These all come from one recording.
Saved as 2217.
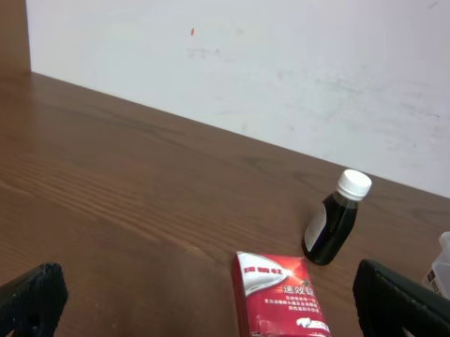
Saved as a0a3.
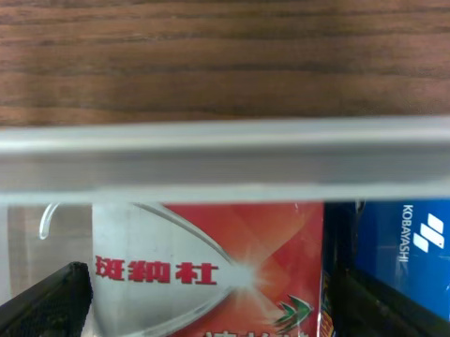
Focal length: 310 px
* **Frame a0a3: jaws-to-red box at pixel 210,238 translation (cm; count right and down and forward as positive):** 0, -2, -1
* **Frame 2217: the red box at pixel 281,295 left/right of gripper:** right
